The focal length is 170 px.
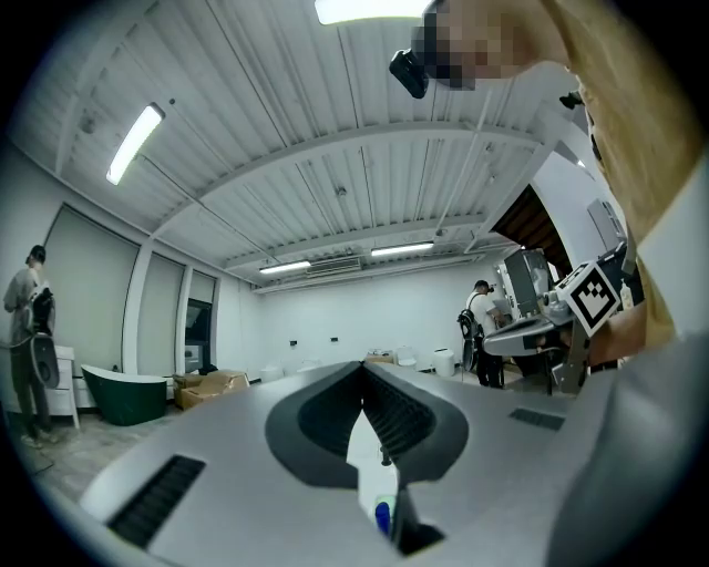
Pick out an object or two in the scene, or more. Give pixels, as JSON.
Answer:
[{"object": "bottle", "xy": [381, 518]}]

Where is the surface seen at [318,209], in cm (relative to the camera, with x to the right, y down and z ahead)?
(-57.9, -108.7, 234.4)

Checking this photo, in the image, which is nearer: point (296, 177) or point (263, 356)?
point (296, 177)

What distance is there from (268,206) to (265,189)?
31.2cm

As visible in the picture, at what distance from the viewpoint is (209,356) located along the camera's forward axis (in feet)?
9.263

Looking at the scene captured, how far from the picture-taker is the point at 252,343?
3.945 meters

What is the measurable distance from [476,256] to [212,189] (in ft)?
16.913

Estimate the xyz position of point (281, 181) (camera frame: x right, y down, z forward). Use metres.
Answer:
(-0.915, -1.235, 1.747)

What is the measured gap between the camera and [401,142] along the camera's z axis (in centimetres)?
145.6

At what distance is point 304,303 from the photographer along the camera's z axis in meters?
4.451

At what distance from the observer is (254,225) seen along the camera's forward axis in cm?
239.6

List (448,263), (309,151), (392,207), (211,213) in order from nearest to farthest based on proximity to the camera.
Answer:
(309,151)
(211,213)
(392,207)
(448,263)

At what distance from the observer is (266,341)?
430.3 cm

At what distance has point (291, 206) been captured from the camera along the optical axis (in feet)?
7.158

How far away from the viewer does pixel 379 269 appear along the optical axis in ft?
13.023

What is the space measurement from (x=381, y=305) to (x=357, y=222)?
2.206 m

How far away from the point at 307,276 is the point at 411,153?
11.329 feet

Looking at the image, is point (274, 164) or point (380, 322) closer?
point (274, 164)
